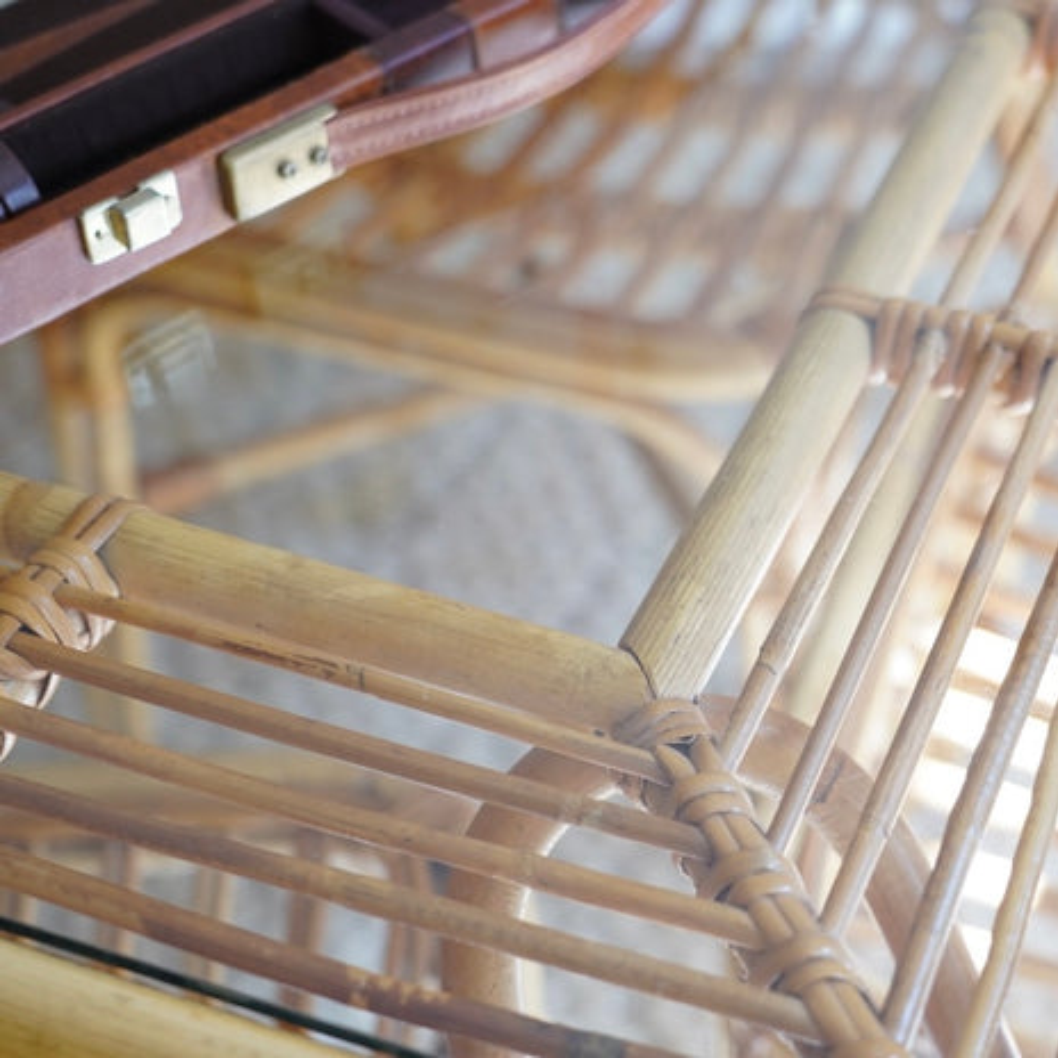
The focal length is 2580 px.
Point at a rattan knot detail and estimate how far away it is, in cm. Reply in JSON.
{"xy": [755, 881], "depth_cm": 58.3}
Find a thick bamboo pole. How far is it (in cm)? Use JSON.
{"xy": [822, 370], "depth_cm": 70.0}
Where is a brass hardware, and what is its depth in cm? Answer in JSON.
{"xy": [277, 165], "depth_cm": 70.1}
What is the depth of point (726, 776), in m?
0.602
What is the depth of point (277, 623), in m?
0.620
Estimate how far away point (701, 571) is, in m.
0.648
